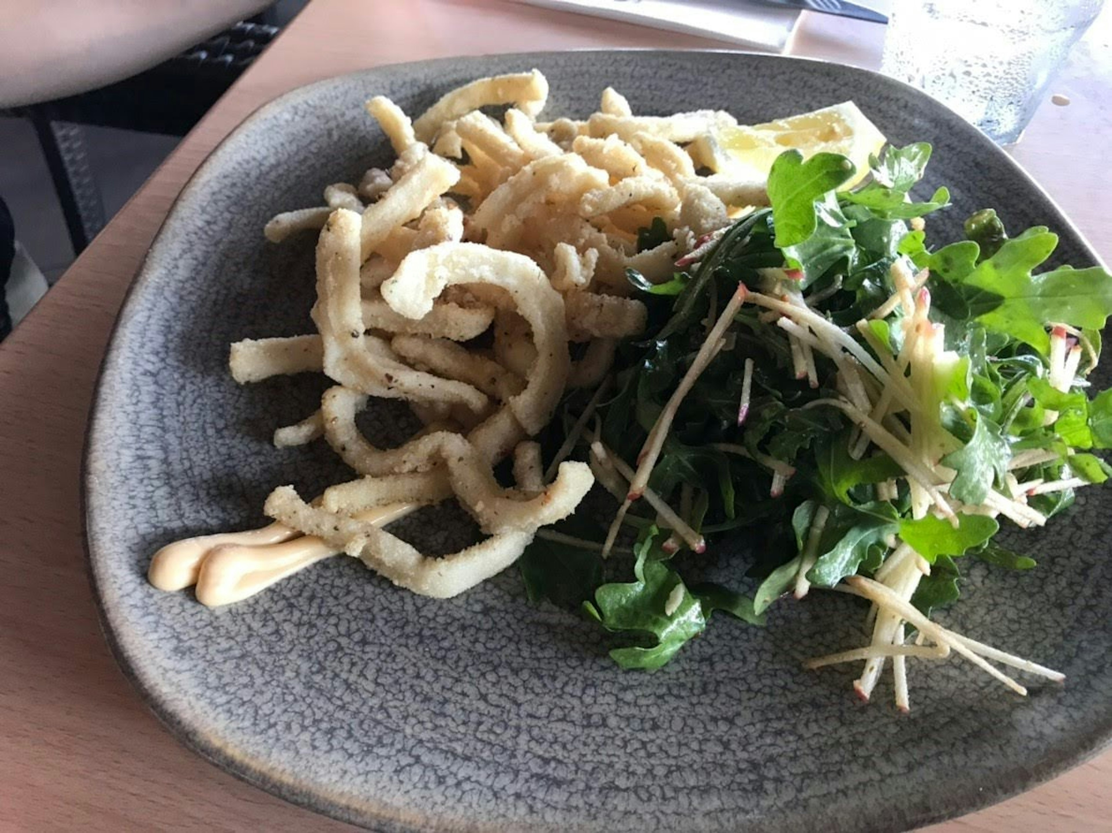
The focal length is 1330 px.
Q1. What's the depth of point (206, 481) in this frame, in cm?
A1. I'd say 35.0 cm.

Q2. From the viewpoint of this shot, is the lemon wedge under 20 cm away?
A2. No.

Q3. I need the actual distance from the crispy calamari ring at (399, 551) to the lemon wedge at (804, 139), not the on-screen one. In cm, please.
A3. Best guess: 20.3 cm.

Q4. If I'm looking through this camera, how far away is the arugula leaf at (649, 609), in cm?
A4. About 32.4 cm from the camera.

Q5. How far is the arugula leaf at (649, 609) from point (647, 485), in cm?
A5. The distance is about 3.6 cm.

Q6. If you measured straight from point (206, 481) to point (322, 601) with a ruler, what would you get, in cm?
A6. Roughly 4.9 cm.

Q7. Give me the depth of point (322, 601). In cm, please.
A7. About 33.0 cm.

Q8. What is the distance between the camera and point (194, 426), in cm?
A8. Around 36.1 cm.

